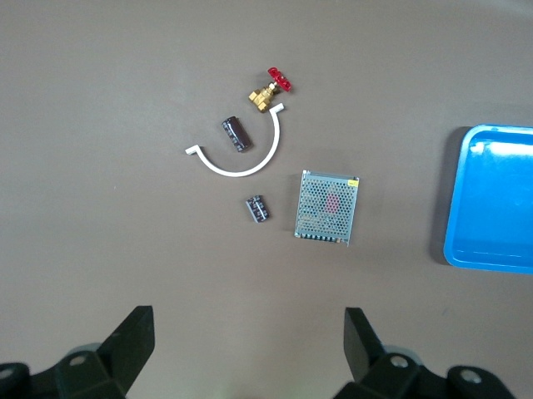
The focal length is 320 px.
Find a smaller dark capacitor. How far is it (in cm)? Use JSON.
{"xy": [257, 209], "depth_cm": 60.8}
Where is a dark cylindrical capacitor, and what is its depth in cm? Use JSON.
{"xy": [236, 133], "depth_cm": 58.4}
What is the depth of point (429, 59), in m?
0.57
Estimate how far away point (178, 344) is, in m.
0.68
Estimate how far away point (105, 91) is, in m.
0.61
